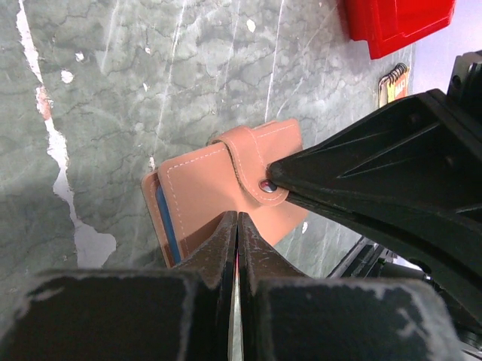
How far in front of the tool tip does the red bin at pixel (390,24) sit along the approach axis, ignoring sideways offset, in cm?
18.2 cm.

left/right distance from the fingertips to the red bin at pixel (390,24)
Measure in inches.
4.9 in right.

